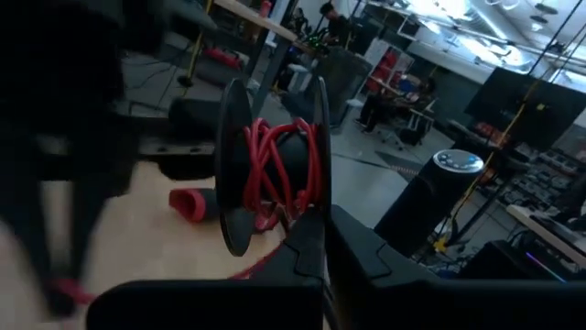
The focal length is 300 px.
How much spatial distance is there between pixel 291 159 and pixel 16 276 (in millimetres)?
337

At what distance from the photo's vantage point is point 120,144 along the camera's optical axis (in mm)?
145

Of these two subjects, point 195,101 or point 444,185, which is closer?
point 195,101

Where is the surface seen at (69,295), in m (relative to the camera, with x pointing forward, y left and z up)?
(0.118, 0.091, -0.052)

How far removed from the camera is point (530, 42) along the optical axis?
401.1 centimetres

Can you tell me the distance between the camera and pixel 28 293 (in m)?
0.282

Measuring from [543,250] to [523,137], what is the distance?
29.58 inches

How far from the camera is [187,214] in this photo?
1.496 feet

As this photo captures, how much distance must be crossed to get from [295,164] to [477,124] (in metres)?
2.679

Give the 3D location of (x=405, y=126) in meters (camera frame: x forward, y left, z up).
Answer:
(4.725, -1.745, 0.626)

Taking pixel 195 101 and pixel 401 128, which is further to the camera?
pixel 401 128

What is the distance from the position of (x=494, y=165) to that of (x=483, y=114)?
0.430 meters

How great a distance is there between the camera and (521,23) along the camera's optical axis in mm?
4032

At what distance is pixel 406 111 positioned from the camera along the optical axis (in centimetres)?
464.9

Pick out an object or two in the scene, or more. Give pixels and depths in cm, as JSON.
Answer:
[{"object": "small black spool", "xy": [274, 179], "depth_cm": 12.6}]

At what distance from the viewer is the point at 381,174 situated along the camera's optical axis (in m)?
3.750

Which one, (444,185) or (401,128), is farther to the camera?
(401,128)

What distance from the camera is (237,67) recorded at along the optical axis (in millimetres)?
3289
